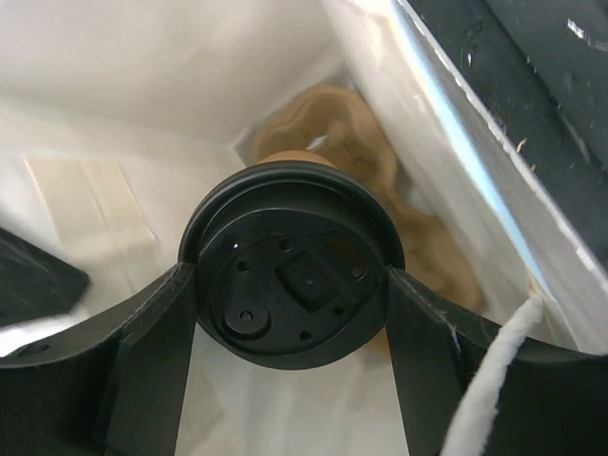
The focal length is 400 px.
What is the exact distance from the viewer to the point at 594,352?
1.044 feet

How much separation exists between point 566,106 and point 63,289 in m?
0.31

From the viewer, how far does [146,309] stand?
0.10 meters

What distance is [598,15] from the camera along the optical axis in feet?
0.78

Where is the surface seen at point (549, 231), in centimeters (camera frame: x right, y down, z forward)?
(18.8, 0.3, 30.3)

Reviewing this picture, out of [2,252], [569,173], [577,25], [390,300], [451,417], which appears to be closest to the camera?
[451,417]

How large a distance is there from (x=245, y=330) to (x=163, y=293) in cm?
4.8

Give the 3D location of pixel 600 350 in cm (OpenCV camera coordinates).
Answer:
(23.7, 9.8, 31.5)

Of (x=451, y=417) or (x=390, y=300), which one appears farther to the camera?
(x=390, y=300)

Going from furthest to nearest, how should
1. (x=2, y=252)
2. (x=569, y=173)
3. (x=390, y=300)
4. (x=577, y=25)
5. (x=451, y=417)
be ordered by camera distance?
1. (x=569, y=173)
2. (x=577, y=25)
3. (x=390, y=300)
4. (x=2, y=252)
5. (x=451, y=417)

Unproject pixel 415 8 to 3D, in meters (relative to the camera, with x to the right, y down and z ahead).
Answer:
(0.085, -0.167, 0.299)

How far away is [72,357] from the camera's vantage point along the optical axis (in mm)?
64

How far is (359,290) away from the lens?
142 mm

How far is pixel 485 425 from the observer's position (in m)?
0.07

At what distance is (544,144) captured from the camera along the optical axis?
0.947 ft

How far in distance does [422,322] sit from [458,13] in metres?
0.27

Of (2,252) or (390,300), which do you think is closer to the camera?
(2,252)

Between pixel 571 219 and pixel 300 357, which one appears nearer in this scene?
pixel 300 357

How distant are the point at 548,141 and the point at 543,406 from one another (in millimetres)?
287

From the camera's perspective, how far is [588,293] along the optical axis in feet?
0.99

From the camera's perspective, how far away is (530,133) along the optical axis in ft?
0.95

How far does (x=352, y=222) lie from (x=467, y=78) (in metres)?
0.23

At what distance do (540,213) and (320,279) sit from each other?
0.24 meters
